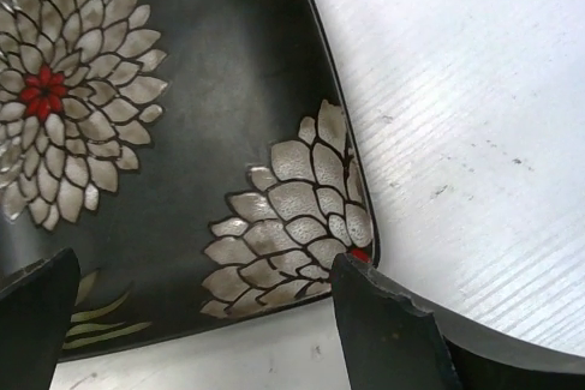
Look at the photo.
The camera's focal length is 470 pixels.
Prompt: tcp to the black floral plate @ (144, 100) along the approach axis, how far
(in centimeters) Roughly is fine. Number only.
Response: 10

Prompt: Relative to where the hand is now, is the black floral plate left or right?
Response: left

